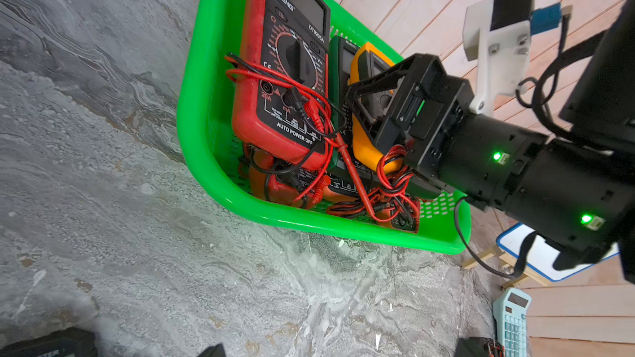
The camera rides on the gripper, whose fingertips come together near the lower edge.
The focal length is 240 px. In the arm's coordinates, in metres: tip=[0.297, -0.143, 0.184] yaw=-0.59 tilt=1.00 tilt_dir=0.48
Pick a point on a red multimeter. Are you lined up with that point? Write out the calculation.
Red multimeter: pixel (285, 42)
Going straight down, the gripper lands at: (229, 331)
Error right in the picture ≈ -0.016 m (measured parallel to the ground, though from here the point appears right of the landing spot)
Error up in the picture ≈ 0.214 m
Picture right, in the arm's axes = (cos(yaw), sin(yaw)) = (cos(-0.59), sin(-0.59)) = (0.831, -0.556)
Picture up, in the arm's axes = (-sin(yaw), cos(yaw)) = (0.556, 0.831)
Move = error right * picture right + error up * picture up = -0.016 * (0.831, -0.556) + 0.214 * (0.556, 0.831) = (0.106, 0.187) m
Goal = tip + move = (0.297, -0.143) + (0.106, 0.187) = (0.403, 0.044) m
Distance to move = sqrt(0.106^2 + 0.187^2) = 0.215 m
Lined up (within 0.02 m)? 0.215 >= 0.02, so no
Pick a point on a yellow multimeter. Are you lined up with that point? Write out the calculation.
Yellow multimeter: pixel (371, 62)
Going straight down, the gripper lands at: (229, 331)
Error right in the picture ≈ 0.074 m
Error up in the picture ≈ 0.248 m
Picture right, in the arm's axes = (cos(yaw), sin(yaw)) = (cos(-0.59), sin(-0.59)) = (0.831, -0.556)
Picture up, in the arm's axes = (-sin(yaw), cos(yaw)) = (0.556, 0.831)
Move = error right * picture right + error up * picture up = 0.074 * (0.831, -0.556) + 0.248 * (0.556, 0.831) = (0.199, 0.165) m
Goal = tip + move = (0.297, -0.143) + (0.199, 0.165) = (0.496, 0.022) m
Distance to move = sqrt(0.199^2 + 0.165^2) = 0.259 m
Lined up (within 0.02 m)? 0.259 >= 0.02, so no
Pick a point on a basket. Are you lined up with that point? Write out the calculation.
Basket: pixel (220, 9)
Going straight down, the gripper lands at: (229, 331)
Error right in the picture ≈ -0.066 m
Error up in the picture ≈ 0.226 m
Picture right, in the arm's axes = (cos(yaw), sin(yaw)) = (cos(-0.59), sin(-0.59)) = (0.831, -0.556)
Picture up, in the arm's axes = (-sin(yaw), cos(yaw)) = (0.556, 0.831)
Move = error right * picture right + error up * picture up = -0.066 * (0.831, -0.556) + 0.226 * (0.556, 0.831) = (0.071, 0.225) m
Goal = tip + move = (0.297, -0.143) + (0.071, 0.225) = (0.368, 0.082) m
Distance to move = sqrt(0.071^2 + 0.225^2) = 0.236 m
Lined up (within 0.02 m)? 0.236 >= 0.02, so no
